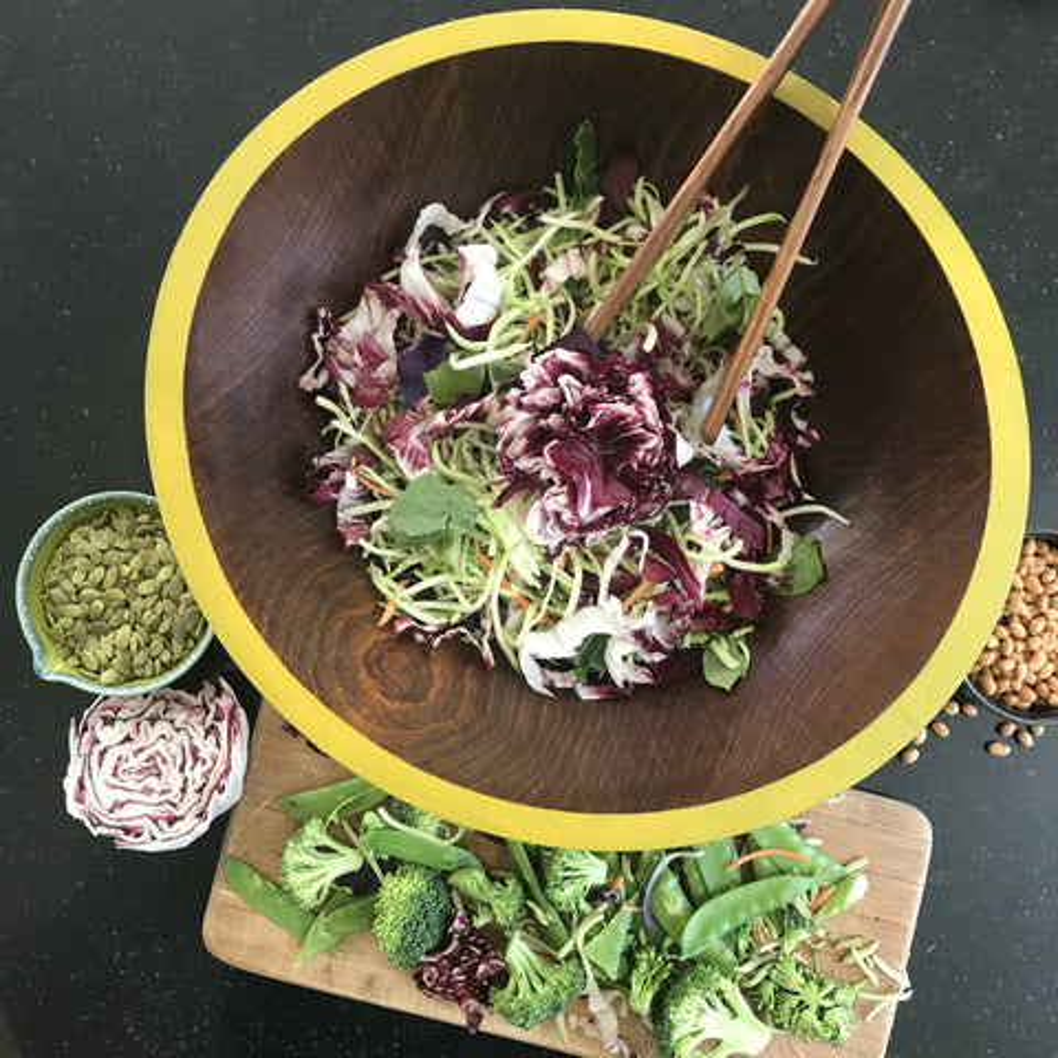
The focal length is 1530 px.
Question: Let me know the depth of the small green ceramic bowl at (36, 605). Answer in a sentence.
Answer: From where the picture was taken, the small green ceramic bowl at (36, 605) is about 32.9 inches away.

Question: Let me know the depth of the point at (20, 684). Answer in a sentence.
Answer: From where the picture was taken, the point at (20, 684) is about 34.8 inches away.

Question: Let me know the depth of the broccoli floret at (411, 913). Answer in a sentence.
Answer: From where the picture was taken, the broccoli floret at (411, 913) is about 31.7 inches away.

